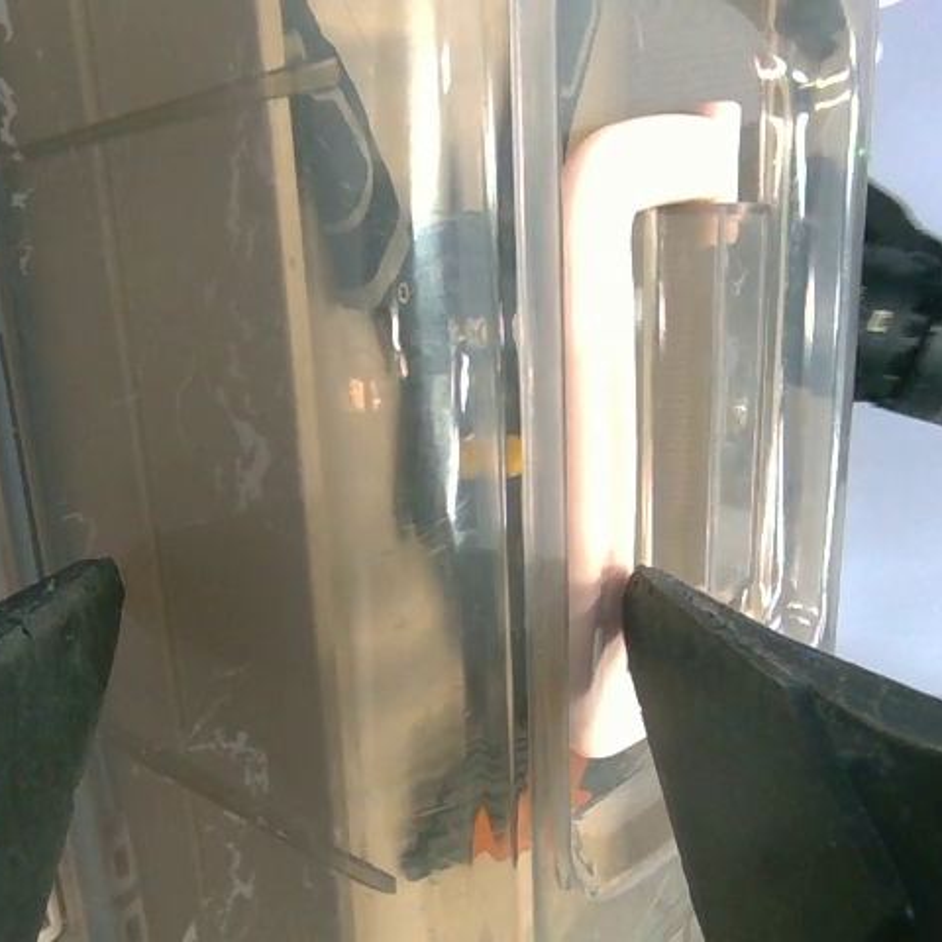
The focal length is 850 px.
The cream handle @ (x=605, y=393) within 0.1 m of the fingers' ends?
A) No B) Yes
B)
